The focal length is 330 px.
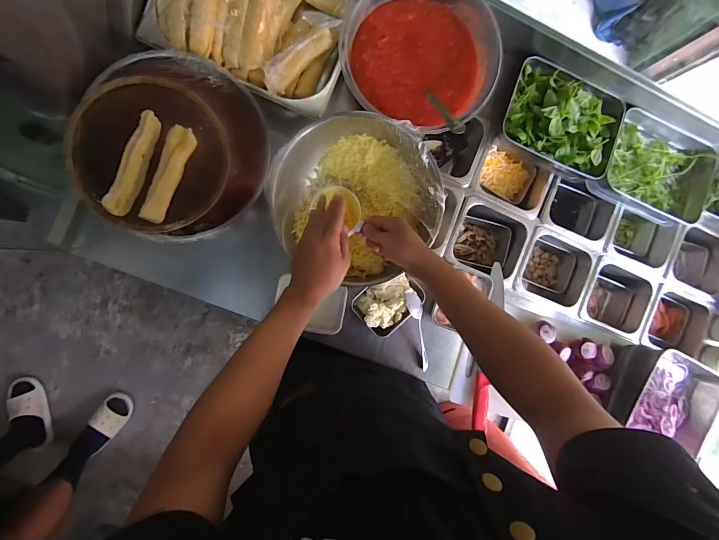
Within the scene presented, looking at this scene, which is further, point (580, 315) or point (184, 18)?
point (580, 315)

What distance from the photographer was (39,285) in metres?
1.36

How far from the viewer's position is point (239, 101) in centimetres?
62.8

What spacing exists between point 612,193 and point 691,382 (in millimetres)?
484

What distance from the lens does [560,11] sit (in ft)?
5.34

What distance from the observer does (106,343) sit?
139.8 cm

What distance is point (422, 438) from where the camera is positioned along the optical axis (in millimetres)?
310

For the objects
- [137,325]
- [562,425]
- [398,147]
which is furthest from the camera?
[137,325]

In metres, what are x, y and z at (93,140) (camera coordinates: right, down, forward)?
(-0.434, -0.210, 0.545)

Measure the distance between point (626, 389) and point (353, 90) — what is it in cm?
85.6

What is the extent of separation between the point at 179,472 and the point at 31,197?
5.075ft

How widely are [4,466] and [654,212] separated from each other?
2.14 metres

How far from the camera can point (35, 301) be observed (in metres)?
1.36

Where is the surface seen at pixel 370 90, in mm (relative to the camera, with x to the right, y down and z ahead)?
(22, -352, 655)

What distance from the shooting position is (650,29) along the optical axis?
1498 millimetres

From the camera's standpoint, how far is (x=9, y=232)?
145.9 cm

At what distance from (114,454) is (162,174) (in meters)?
1.35

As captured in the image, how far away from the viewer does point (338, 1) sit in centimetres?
67.3

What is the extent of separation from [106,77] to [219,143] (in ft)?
0.66

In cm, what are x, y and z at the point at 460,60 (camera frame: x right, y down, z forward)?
(20.0, -41.6, 66.3)

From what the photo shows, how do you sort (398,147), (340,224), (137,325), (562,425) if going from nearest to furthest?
(562,425) → (340,224) → (398,147) → (137,325)

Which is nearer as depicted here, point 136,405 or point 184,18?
point 184,18

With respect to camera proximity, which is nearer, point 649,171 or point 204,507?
point 204,507
